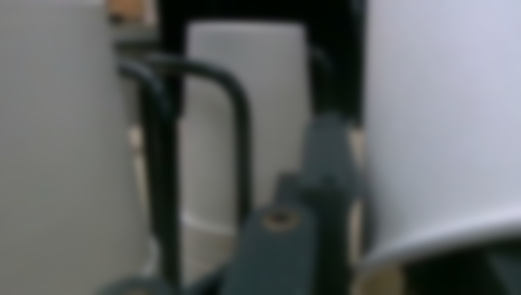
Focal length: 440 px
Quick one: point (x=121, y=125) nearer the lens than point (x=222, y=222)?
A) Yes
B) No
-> A
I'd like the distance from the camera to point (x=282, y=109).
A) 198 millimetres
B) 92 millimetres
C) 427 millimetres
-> A
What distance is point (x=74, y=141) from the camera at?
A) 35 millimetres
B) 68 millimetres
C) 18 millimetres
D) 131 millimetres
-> D
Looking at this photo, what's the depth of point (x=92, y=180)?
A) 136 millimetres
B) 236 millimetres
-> A
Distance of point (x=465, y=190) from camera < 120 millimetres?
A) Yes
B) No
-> A
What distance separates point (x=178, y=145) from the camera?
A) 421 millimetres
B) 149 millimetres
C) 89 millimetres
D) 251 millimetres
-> B
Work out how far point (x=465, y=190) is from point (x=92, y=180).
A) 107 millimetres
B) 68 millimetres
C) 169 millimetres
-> A
